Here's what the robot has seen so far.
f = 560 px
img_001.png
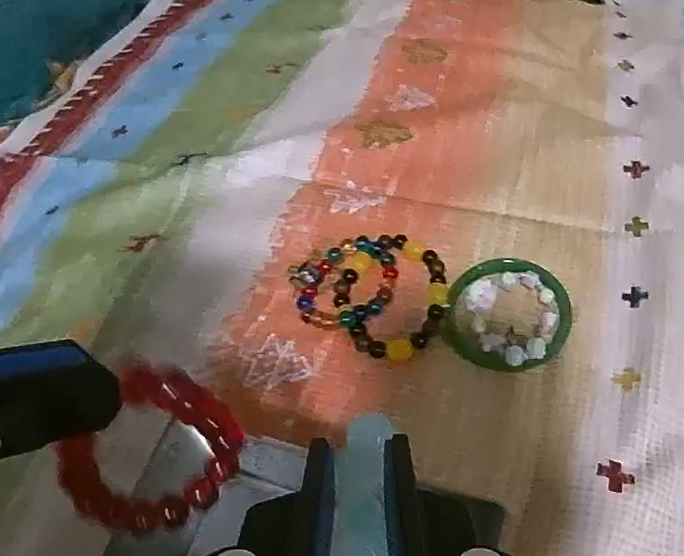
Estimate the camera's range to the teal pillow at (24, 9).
0.608 m.
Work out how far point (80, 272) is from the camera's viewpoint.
0.388 m.
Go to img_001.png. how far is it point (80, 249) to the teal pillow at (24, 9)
0.461 m.
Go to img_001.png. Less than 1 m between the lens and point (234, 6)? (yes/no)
Yes.
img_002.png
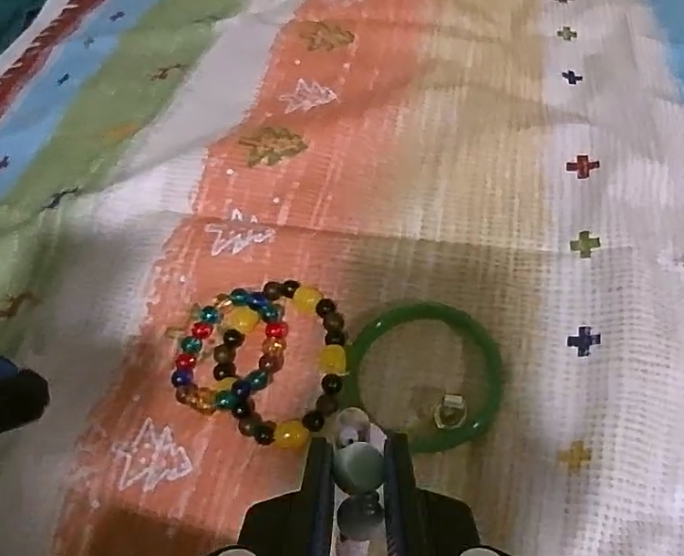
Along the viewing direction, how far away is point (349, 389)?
0.254 m.
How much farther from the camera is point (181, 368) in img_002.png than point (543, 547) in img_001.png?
0.055 m.
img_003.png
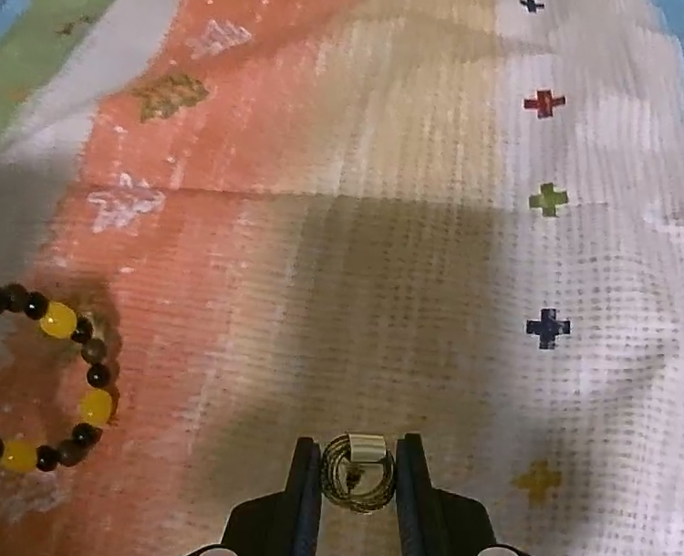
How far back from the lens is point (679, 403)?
0.168 m.
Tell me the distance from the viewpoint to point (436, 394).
0.188 m.
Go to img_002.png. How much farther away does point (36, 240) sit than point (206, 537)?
0.124 m.
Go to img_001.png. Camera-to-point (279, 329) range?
0.328 m.
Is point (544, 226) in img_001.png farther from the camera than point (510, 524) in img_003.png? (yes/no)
Yes.
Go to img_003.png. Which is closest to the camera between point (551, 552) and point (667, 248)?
Point (551, 552).
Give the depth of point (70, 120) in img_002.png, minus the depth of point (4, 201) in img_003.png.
0.169 m.
